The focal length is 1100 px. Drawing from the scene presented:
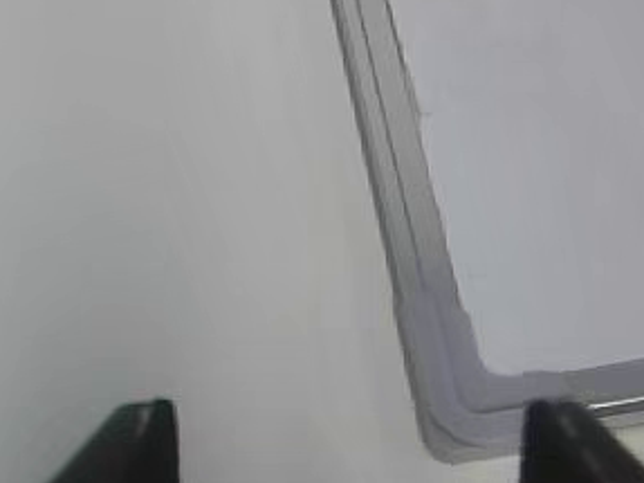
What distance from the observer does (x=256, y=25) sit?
413 mm

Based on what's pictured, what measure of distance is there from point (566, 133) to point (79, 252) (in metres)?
0.173

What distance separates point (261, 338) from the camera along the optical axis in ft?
1.174

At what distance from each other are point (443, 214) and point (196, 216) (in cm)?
8.4

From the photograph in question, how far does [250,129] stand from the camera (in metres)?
0.394

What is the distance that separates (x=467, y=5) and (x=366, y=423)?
6.44 inches

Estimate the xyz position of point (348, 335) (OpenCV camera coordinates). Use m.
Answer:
(0.009, 0.030, 0.357)

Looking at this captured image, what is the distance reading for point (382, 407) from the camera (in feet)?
1.135

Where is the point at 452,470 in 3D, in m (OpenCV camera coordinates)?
(0.039, 0.069, 0.336)

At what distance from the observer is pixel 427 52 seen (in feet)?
1.318

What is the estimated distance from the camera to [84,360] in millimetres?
357

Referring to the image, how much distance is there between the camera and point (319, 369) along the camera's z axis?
0.352 meters

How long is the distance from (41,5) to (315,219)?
143mm

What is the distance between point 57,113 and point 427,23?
0.140 m

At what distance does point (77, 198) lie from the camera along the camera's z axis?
0.384 meters

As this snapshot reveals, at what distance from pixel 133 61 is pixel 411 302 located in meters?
0.141

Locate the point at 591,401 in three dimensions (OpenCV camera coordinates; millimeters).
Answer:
(82, 48, 342)

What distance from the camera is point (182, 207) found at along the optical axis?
381 millimetres
